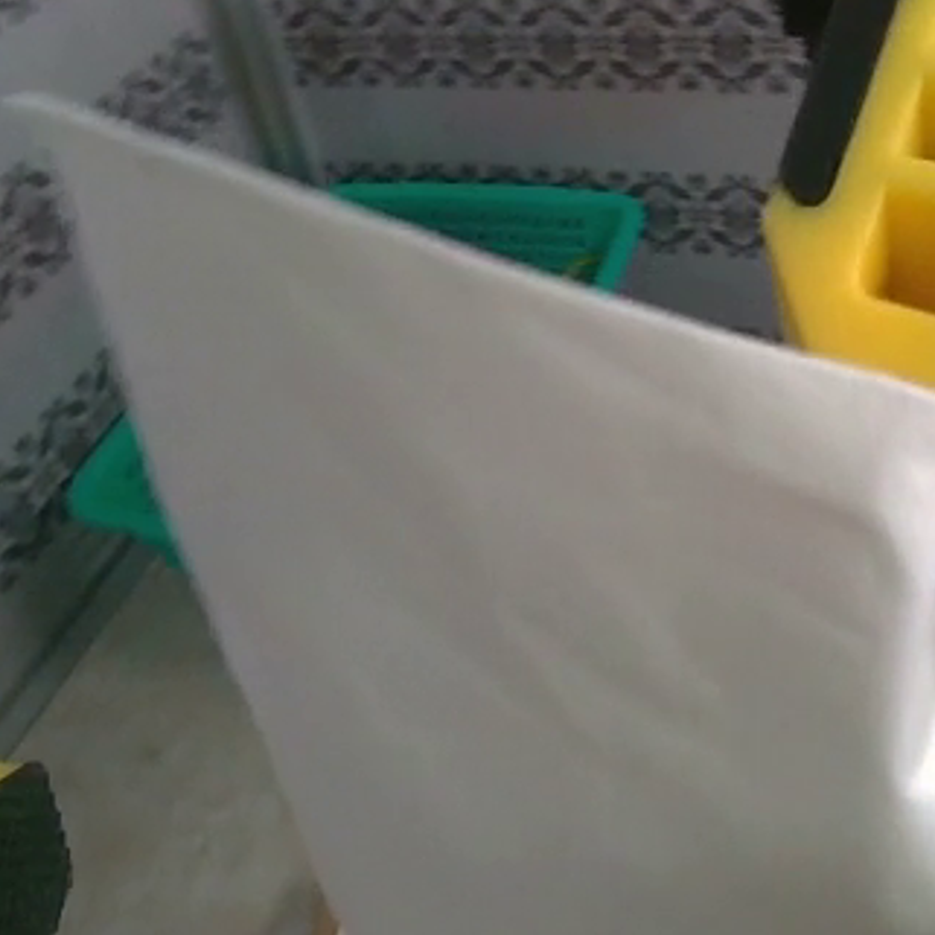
The side offset from the fingertips to the paper located at (569,566) works out to 0.5 cm to the left.
The remaining forward travel before the fingers are even with the paper located at (569,566) is 1.9 cm.
